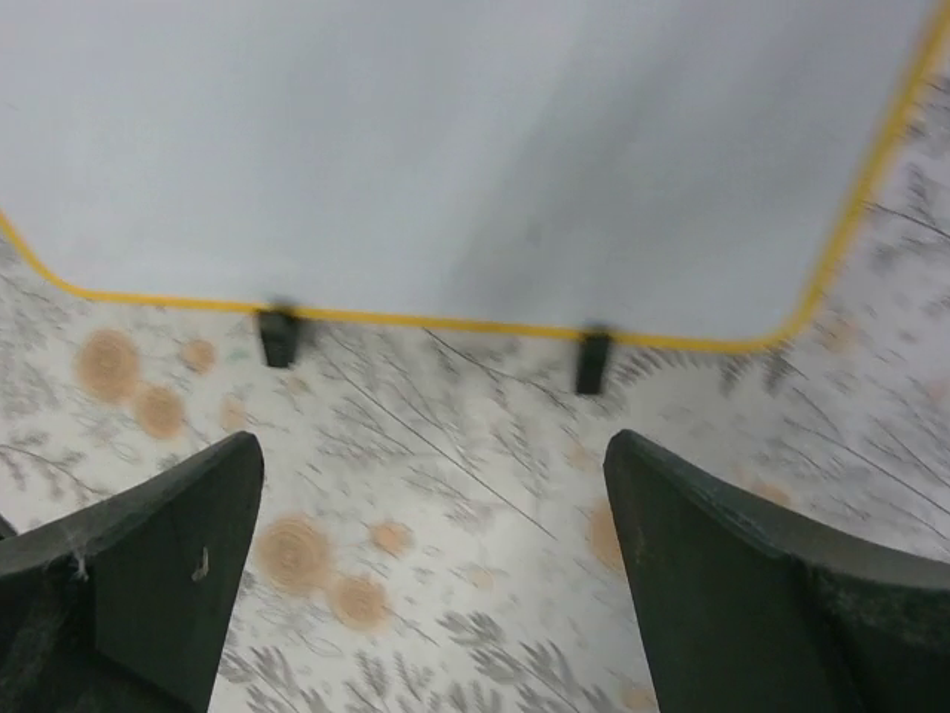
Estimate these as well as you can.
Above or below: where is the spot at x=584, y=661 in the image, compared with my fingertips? below
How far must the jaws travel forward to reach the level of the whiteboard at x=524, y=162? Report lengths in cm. approximately 10.7 cm
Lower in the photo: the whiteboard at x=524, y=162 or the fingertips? the fingertips
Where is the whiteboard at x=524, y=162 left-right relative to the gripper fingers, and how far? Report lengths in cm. right: 3.0 cm
